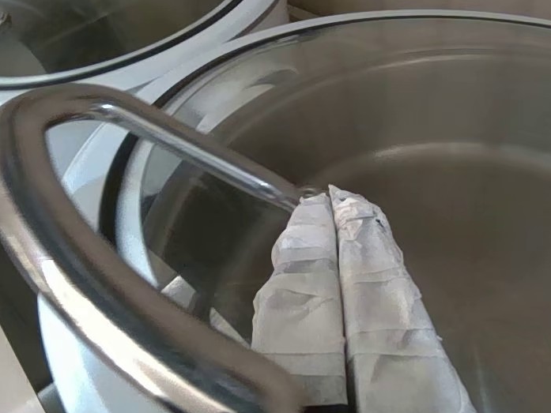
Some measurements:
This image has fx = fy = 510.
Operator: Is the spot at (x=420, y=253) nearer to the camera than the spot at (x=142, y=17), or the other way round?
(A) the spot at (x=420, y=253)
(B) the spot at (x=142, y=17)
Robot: A
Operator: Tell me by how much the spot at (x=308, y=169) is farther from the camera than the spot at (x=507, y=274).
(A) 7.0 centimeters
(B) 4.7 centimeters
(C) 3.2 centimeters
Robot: B
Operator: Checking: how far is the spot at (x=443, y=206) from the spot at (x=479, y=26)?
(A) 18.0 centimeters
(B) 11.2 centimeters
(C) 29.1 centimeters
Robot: B
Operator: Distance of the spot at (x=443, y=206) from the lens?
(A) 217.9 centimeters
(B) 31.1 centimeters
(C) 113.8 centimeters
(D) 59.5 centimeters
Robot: B
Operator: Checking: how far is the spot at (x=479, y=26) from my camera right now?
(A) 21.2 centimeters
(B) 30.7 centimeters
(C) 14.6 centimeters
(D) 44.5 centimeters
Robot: B
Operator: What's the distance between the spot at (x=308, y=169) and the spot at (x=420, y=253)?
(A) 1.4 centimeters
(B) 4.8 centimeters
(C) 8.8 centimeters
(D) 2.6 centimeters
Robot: C
